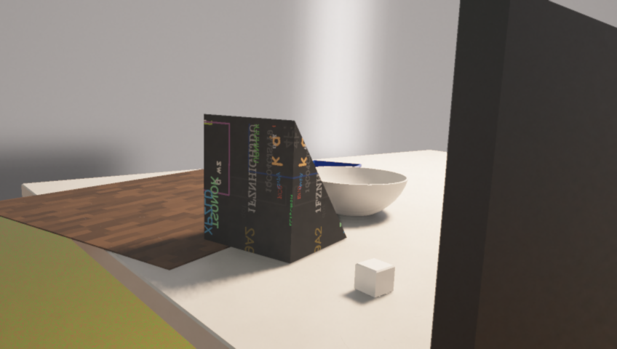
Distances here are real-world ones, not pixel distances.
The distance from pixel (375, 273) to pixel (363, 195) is 266 mm.
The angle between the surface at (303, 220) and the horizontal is 90°.
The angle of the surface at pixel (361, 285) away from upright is 0°.
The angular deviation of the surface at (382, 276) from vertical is 0°.
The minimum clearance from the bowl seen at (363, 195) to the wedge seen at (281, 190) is 73 mm.
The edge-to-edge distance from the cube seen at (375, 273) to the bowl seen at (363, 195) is 222 mm.
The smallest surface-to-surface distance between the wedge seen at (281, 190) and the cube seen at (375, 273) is 90 mm.
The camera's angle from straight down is 80°.
